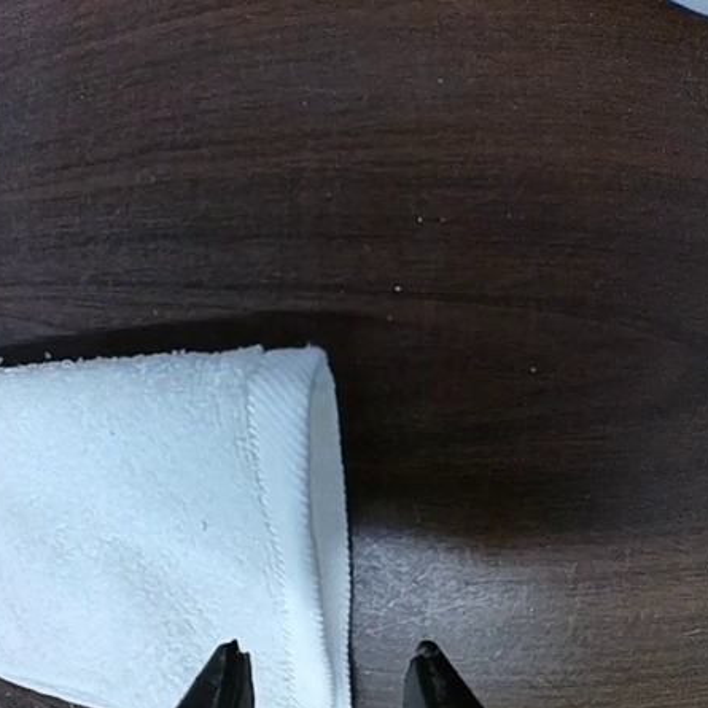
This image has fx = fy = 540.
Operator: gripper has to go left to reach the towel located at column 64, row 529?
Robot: Yes.
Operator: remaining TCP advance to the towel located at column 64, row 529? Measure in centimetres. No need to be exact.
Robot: 5 cm.
